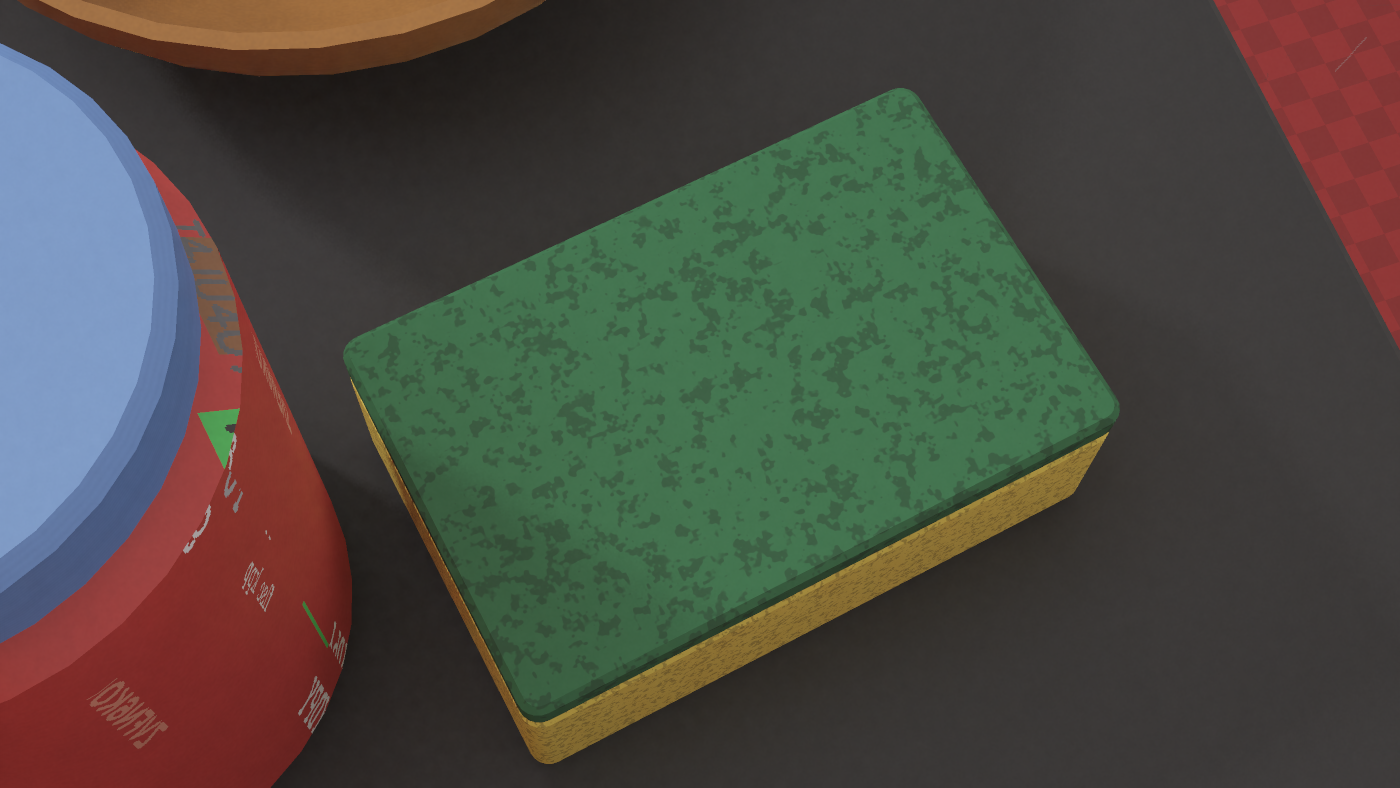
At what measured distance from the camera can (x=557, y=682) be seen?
26.7cm

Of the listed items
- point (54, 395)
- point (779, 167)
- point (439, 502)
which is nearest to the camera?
point (54, 395)

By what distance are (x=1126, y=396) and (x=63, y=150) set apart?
17.9 cm

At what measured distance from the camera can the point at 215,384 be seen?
216 mm

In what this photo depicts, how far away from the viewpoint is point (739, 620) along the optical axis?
27.5 centimetres

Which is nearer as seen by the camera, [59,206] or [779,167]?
[59,206]

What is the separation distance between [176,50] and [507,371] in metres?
0.072

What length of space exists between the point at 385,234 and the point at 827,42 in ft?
0.273

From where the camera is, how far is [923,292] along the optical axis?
0.290 m

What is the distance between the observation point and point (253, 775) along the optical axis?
279 mm

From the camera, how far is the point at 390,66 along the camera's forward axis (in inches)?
13.46

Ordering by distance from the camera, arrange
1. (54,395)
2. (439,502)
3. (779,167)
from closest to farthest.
(54,395)
(439,502)
(779,167)

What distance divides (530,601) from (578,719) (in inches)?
0.77

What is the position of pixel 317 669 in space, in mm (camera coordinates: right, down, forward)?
(-54, 39, 281)

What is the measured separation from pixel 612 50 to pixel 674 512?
102 mm

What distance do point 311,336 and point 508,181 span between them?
0.138ft

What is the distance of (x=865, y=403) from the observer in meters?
0.284

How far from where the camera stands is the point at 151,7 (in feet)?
1.085

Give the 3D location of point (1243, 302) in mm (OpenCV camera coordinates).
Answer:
(89, -15, 328)

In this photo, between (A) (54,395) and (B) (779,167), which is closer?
(A) (54,395)

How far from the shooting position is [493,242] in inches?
12.98

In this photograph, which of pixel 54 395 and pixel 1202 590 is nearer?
pixel 54 395

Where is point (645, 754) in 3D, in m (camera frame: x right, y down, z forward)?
(-0.008, 0.054, 0.298)
